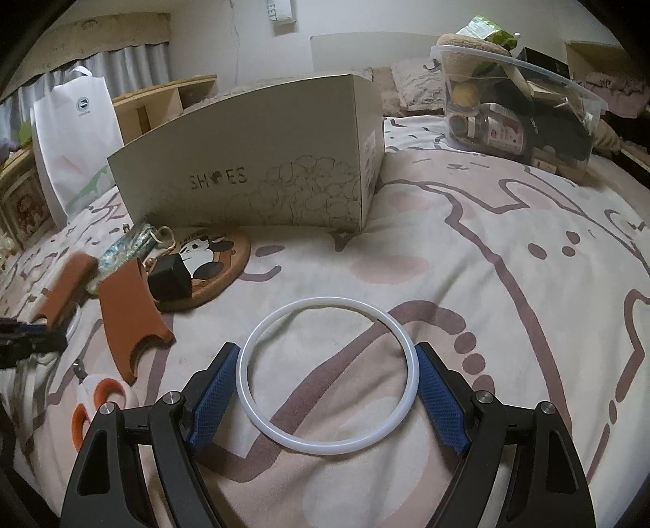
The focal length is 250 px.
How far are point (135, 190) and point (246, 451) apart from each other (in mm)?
290

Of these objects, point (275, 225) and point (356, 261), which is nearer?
point (356, 261)

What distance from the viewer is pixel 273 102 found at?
0.437ft

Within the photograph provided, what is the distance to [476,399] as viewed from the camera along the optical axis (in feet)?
0.22

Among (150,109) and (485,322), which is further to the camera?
(150,109)

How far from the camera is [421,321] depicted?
11.9 centimetres

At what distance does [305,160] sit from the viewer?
158mm

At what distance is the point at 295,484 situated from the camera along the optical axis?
0.222ft

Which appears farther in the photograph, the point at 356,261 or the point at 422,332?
the point at 356,261

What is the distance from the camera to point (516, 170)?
0.961ft

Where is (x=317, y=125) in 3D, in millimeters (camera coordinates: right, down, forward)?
(-7, -99, 140)

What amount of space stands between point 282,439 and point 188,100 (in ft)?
5.47

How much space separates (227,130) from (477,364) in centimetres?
21.5

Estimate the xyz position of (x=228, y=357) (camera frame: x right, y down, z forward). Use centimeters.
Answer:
(-4.4, 3.5, 10.1)

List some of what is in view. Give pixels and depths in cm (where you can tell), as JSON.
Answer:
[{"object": "ring", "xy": [321, 304]}, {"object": "clear tub", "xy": [520, 102]}, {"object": "white bag", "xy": [73, 138]}, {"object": "black cube", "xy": [169, 278], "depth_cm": 13.5}]

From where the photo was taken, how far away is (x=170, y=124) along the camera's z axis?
0.502 feet

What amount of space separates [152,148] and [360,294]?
23.1cm

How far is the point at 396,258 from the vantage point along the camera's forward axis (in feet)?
0.52
